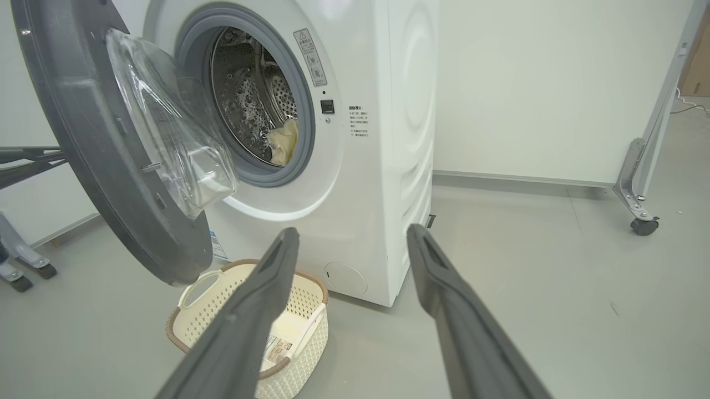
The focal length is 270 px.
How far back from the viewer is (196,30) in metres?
0.449

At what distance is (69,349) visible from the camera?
0.616m

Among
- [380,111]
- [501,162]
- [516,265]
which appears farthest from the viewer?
[501,162]

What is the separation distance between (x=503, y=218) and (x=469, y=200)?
0.462ft

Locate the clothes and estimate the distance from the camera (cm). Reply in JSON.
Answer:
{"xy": [283, 141], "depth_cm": 59.4}

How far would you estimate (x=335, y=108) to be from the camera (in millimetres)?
420

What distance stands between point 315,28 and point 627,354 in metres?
0.768

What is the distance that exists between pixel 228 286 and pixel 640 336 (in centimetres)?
84.8

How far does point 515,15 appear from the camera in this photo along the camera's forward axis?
29.46 inches

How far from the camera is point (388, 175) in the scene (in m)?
0.442

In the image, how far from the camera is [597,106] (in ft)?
2.569

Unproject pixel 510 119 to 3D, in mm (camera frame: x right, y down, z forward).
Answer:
(512, -259, 888)

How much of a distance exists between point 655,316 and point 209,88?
1045 mm

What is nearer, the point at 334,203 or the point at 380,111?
the point at 380,111

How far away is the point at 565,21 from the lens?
0.715m

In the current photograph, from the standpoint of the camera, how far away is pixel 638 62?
699 mm

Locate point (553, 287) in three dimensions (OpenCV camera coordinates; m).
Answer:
(0.470, 0.208, 0.631)

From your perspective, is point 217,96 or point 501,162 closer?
point 217,96
